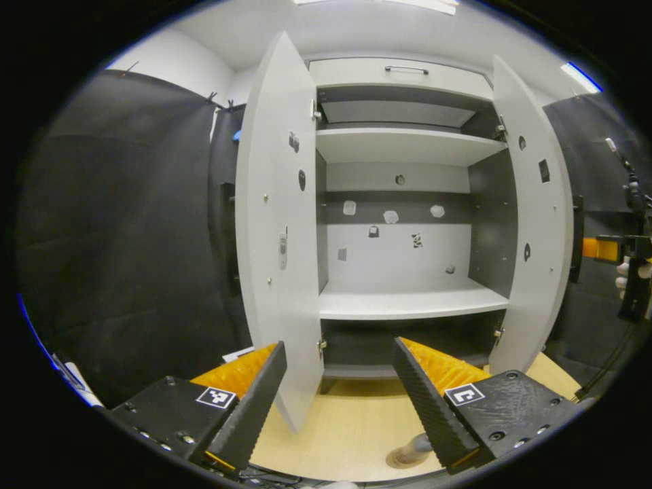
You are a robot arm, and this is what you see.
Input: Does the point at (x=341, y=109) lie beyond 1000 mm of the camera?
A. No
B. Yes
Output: A.
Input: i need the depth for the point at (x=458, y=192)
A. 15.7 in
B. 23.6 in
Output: B.
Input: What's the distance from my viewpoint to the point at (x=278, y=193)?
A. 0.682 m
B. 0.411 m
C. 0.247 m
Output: C.
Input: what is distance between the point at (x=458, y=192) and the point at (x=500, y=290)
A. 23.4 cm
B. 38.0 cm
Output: B.
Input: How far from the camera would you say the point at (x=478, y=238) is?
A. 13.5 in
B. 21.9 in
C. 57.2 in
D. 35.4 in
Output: B.
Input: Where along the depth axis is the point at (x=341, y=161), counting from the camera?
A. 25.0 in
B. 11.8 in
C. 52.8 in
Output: A.
